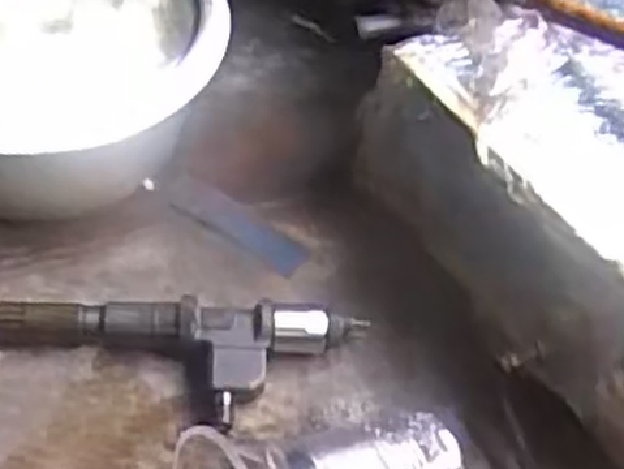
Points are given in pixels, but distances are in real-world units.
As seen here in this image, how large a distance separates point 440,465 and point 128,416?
0.163 meters

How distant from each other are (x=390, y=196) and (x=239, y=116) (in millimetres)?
143

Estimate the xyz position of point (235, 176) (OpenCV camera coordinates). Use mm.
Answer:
(-50, -38, 649)

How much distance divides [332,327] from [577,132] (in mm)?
163

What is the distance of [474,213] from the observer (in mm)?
539

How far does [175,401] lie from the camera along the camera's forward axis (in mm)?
521

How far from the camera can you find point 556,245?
479mm

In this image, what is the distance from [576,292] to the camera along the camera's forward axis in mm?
480

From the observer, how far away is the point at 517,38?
0.531 metres

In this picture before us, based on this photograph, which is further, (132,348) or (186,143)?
(186,143)

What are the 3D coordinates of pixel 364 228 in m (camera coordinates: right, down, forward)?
(0.032, -0.004, 0.609)

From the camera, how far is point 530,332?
51.7 cm

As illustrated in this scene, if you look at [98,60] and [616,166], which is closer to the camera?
[616,166]

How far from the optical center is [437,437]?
46.4 centimetres

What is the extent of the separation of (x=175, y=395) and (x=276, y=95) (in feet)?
0.845

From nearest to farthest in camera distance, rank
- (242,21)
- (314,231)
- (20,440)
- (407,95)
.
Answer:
(20,440)
(407,95)
(314,231)
(242,21)

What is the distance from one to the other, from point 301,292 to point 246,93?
0.615 ft

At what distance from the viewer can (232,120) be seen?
0.681 metres

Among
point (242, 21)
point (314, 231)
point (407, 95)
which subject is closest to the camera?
point (407, 95)

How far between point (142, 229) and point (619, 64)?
289 mm

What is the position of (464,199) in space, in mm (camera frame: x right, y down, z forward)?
(83, -19, 545)

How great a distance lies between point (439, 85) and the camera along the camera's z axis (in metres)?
0.532

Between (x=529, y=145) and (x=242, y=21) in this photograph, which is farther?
(x=242, y=21)
